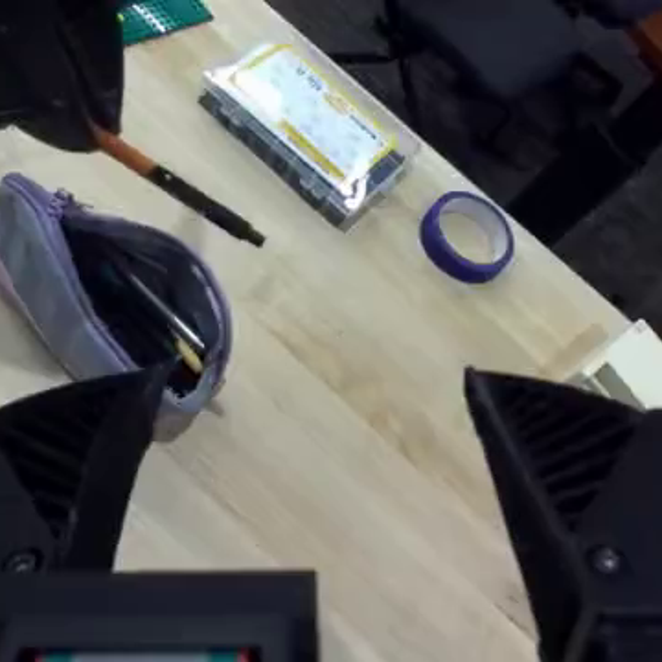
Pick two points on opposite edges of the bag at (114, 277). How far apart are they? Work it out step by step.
Real span ≈ 11.3 cm
Edges: (57, 358), (150, 228)
Span in pixels = √((150 − 57)² + (358 − 228)²) = 160 px
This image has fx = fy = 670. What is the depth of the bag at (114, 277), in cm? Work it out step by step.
Distance from the camera = focal length × real span ÷ span in pixels = 670 × 11.3 ÷ 160 = 47.3 cm
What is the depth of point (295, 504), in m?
0.517
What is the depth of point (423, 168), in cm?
72.6
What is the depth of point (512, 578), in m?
0.551
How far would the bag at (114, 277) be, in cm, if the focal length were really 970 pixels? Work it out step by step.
Distance from the camera = focal length × real span ÷ span in pixels = 970 × 11.3 ÷ 160 = 68.5 cm
